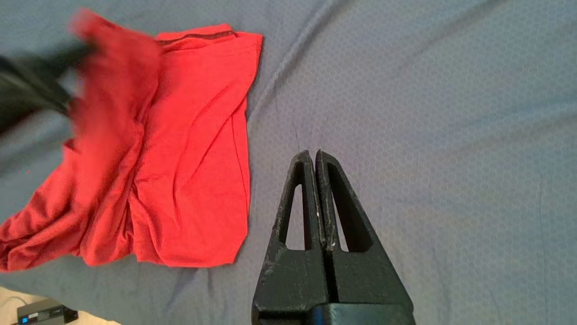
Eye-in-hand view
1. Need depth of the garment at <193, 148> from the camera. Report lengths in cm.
34.8 cm
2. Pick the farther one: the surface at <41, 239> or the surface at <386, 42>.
the surface at <41, 239>
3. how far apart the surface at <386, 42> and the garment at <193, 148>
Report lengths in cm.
24.8 cm
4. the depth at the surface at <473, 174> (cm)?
26.3 cm
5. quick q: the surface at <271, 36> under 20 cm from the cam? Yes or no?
no
